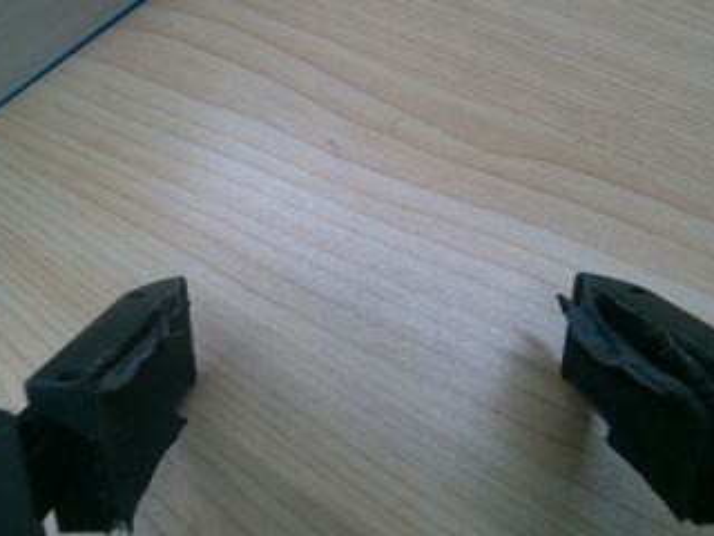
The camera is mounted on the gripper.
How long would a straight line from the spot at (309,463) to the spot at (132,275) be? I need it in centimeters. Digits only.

5.9

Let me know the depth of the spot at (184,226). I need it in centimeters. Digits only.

11.9

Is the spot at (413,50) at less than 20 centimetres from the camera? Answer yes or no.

Yes.

